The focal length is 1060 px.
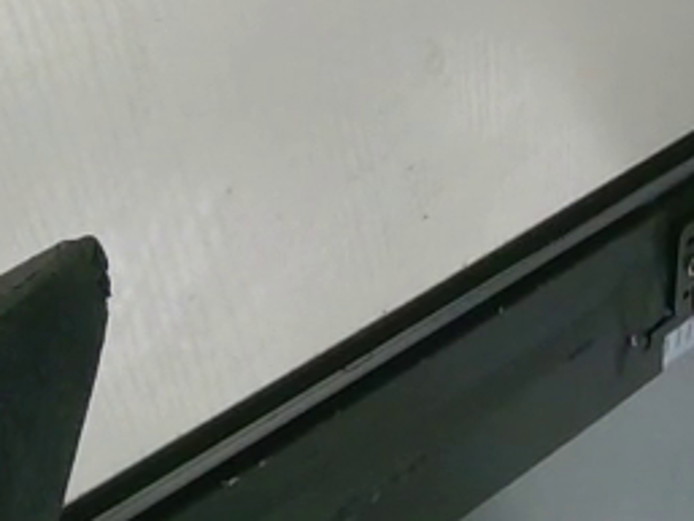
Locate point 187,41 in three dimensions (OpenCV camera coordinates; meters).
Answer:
(-0.052, -0.071, 0.343)

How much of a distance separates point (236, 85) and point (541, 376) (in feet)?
0.898

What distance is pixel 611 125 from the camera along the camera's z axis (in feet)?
1.632

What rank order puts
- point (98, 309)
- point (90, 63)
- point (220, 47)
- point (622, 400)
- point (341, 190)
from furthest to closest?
1. point (622, 400)
2. point (341, 190)
3. point (220, 47)
4. point (90, 63)
5. point (98, 309)

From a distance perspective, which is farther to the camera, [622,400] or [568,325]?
[622,400]

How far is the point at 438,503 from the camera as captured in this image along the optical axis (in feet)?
1.860

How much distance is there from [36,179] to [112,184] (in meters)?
0.026

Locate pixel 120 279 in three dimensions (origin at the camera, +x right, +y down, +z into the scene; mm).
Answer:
(-79, 6, 377)

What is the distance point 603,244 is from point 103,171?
0.283 meters

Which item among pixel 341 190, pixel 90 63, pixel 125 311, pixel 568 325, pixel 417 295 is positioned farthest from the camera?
pixel 568 325

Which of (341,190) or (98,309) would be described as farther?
(341,190)

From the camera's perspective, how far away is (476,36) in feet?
1.367

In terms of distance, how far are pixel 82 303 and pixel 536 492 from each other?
52.1 centimetres

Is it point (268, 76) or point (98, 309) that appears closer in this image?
point (98, 309)

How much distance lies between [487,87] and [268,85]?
0.353 feet

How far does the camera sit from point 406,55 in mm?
399

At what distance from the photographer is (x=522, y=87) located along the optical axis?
44.7 cm

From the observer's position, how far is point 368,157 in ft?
1.366

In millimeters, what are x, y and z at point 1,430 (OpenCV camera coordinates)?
(-36, 17, 115)

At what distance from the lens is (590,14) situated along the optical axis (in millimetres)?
449

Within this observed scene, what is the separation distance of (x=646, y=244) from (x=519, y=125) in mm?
142

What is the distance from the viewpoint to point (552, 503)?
25.36 inches

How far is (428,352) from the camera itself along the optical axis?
19.71 inches
